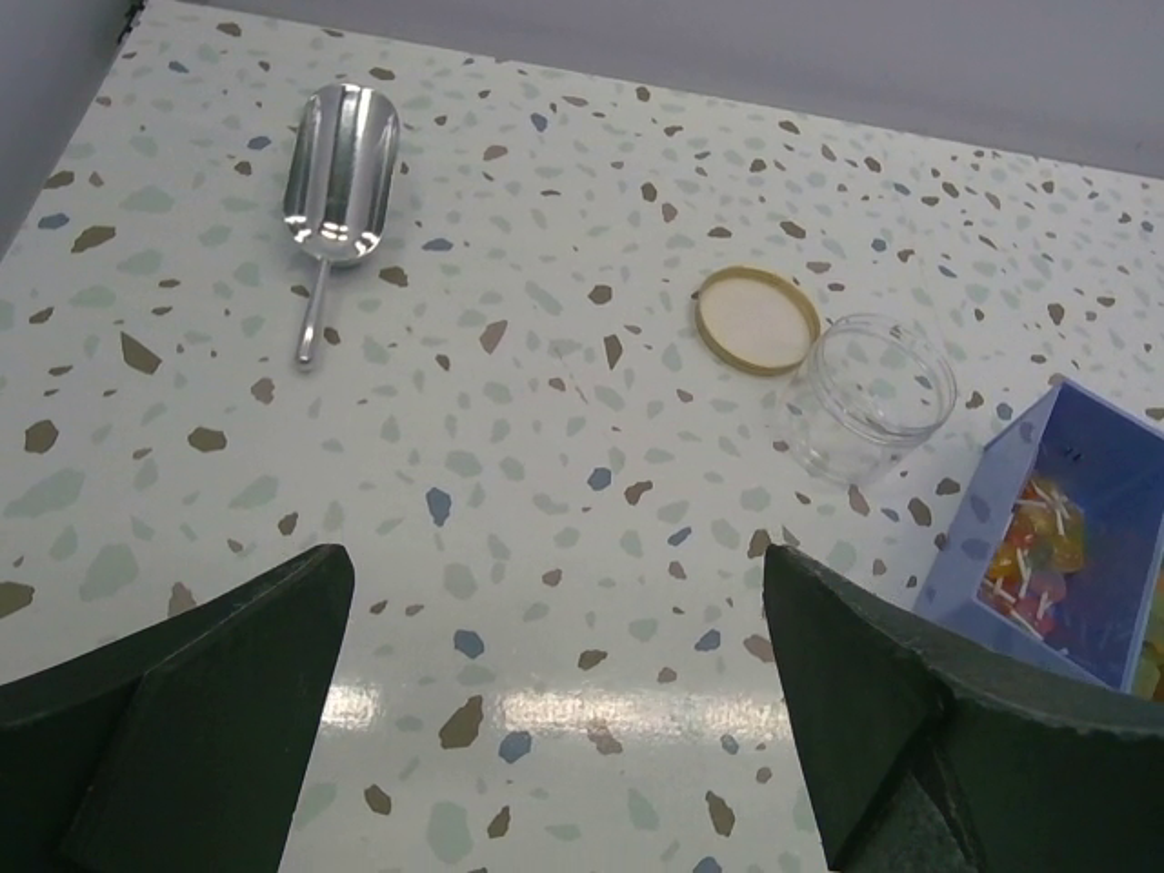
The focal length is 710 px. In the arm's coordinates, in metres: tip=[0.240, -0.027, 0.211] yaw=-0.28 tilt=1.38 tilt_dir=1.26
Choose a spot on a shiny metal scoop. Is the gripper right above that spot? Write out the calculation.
Shiny metal scoop: pixel (350, 128)
Where the gripper would land: (492, 723)
Error right in the image ~ -0.109 m
Error up in the image ~ 0.315 m
Image right, in the arm's axes = (cos(yaw), sin(yaw)) = (cos(-0.28), sin(-0.28)) = (0.961, -0.276)
Image up, in the arm's axes = (-sin(yaw), cos(yaw)) = (0.276, 0.961)
Move = error right * image right + error up * image up = -0.109 * (0.961, -0.276) + 0.315 * (0.276, 0.961) = (-0.018, 0.333) m
Goal = tip + move = (0.240, -0.027) + (-0.018, 0.333) = (0.222, 0.306) m
Distance to move = sqrt((-0.018)**2 + 0.333**2) = 0.333 m
Lined up (within 0.02 m)? 0.333 >= 0.02, so no
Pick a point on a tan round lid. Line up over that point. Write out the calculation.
Tan round lid: pixel (757, 319)
Where the gripper would land: (492, 723)
Error right in the image ~ 0.160 m
Error up in the image ~ 0.260 m
Image right, in the arm's axes = (cos(yaw), sin(yaw)) = (cos(-0.28), sin(-0.28)) = (0.961, -0.276)
Image up, in the arm's axes = (-sin(yaw), cos(yaw)) = (0.276, 0.961)
Move = error right * image right + error up * image up = 0.160 * (0.961, -0.276) + 0.260 * (0.276, 0.961) = (0.226, 0.206) m
Goal = tip + move = (0.240, -0.027) + (0.226, 0.206) = (0.466, 0.179) m
Distance to move = sqrt(0.226**2 + 0.206**2) = 0.306 m
Lined up before the move (within 0.02 m)? 0.306 >= 0.02, so no
